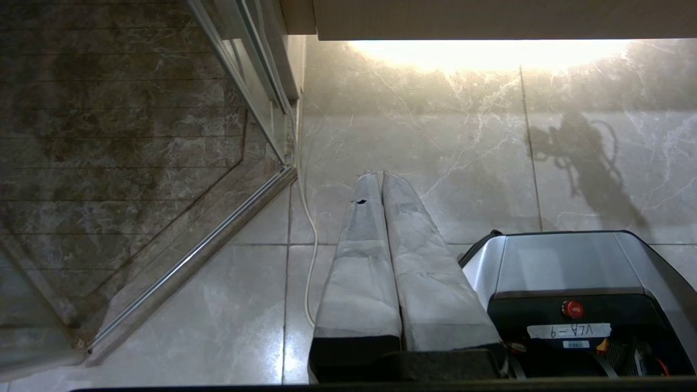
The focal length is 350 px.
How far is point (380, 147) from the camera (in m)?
0.870
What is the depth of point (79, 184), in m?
0.830
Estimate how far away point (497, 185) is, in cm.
84.1
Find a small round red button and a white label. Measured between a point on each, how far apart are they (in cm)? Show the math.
Small round red button: pixel (572, 308), depth ≈ 53.8 cm
White label: pixel (560, 331), depth ≈ 54.3 cm
Gap in the image plane ≈ 4.0 cm
Depth gap = 54.3 − 53.8 = 0.5 cm
Straight-line distance = √(gap in the image plane² + depth gap²) = √(4.0² + 0.5²) = 4.0 cm
